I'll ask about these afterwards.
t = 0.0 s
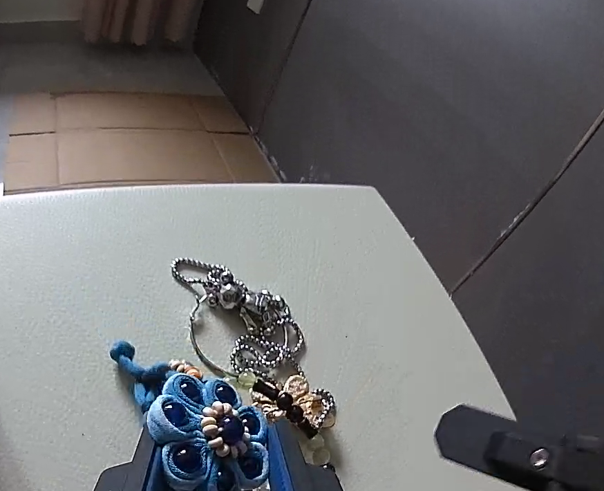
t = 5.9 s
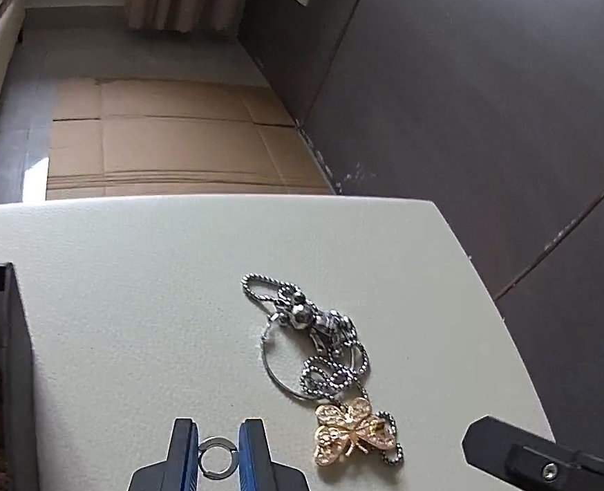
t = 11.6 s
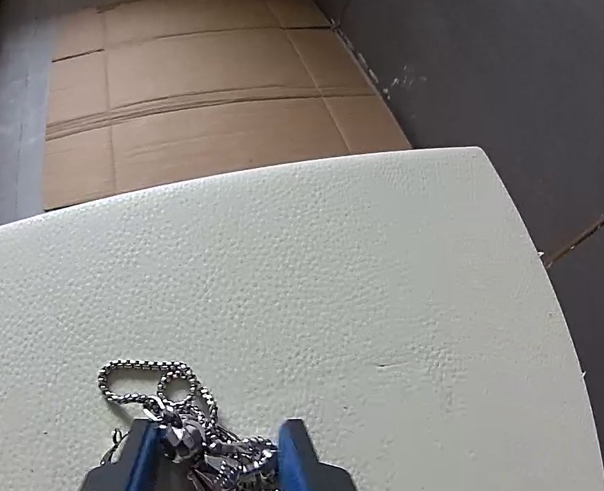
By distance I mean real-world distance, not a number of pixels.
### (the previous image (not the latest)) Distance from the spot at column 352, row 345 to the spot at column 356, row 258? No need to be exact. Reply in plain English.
About 0.07 m apart.

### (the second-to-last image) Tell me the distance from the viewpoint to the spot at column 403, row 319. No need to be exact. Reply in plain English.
Depth: 0.25 m.

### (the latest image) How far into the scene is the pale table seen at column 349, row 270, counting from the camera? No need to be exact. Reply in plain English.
About 0.15 m.

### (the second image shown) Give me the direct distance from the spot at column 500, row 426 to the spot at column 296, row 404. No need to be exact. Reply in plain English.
Roughly 0.10 m in a straight line.

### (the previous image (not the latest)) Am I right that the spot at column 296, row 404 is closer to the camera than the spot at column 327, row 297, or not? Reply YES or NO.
YES

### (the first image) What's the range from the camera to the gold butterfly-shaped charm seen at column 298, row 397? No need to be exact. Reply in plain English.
Depth: 0.19 m.

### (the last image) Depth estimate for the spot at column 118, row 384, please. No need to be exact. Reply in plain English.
I'd say 0.12 m.

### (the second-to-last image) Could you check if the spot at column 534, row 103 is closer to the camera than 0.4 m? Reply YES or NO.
NO

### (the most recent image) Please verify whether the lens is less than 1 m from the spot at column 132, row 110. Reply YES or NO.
YES

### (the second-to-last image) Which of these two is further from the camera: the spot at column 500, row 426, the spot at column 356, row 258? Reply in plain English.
I think the spot at column 356, row 258.

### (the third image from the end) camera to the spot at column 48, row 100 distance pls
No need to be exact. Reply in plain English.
1.01 m or so.

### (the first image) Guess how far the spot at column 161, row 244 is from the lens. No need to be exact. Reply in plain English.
About 0.22 m.

